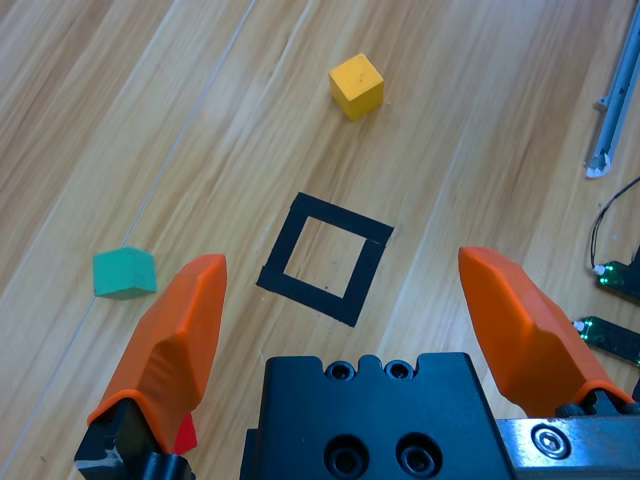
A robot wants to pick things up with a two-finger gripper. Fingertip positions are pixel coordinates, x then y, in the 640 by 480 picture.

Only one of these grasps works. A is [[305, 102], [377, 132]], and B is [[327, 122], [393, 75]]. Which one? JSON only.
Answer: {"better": "B", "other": "slips"}

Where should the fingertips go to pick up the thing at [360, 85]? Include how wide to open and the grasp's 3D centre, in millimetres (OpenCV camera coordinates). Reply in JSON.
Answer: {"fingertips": [[320, 111], [394, 79]], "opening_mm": 83, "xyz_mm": [40, -153, 406]}

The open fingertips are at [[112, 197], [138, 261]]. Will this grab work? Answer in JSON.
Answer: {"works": false, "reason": "finger_hits_object"}

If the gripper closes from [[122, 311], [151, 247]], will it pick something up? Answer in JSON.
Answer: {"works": true}

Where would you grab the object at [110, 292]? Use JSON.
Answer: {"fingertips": [[119, 318], [143, 236]]}

